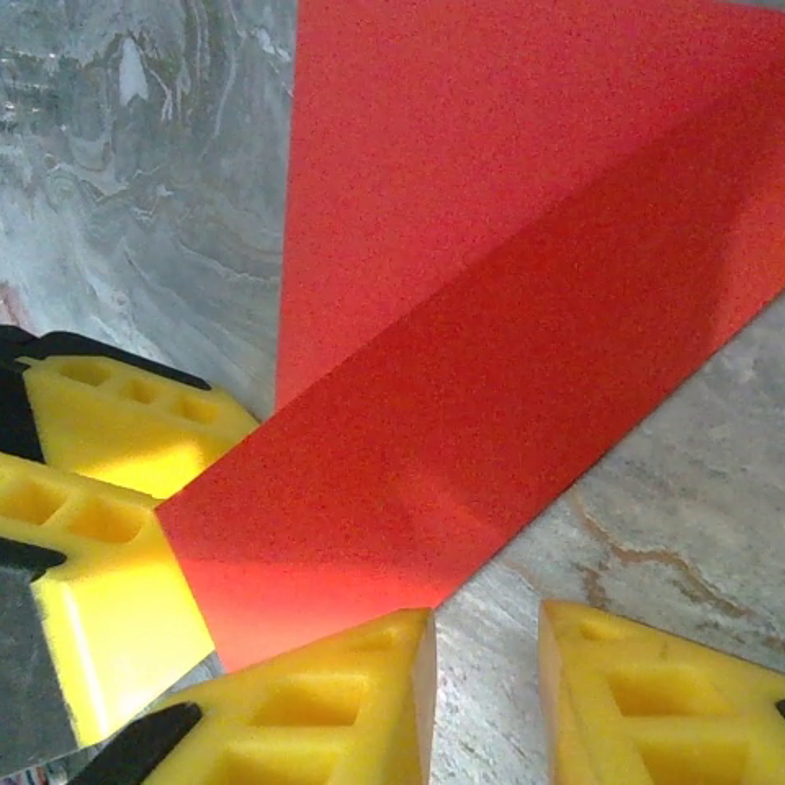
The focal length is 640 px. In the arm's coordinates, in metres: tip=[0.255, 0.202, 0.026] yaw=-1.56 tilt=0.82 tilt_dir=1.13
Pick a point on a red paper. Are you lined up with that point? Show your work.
Red paper: at (378, 489)
Where the gripper would land if lowered straight down: (542, 606)
Gap right in the image ≈ -0.029 m
Gap up in the image ≈ 0.016 m
Image right, in the arm's axes = (cos(yaw), sin(yaw)) = (cos(-1.56), sin(-1.56)) = (0.011, -1.000)
Image up, in the arm's axes = (-sin(yaw), cos(yaw)) = (1.000, 0.011)
Move = gap right × image right + gap up × image up = -0.029 × (0.011, -1.000) + 0.016 × (1.000, 0.011) = (0.016, 0.029) m
Target = tip + move = (0.255, 0.202) + (0.016, 0.029) = (0.271, 0.231) m
Length of the move = √(0.016² + 0.029²) = 0.033 m
Lined up (within 0.02 m)? 0.033 ≥ 0.02, so no
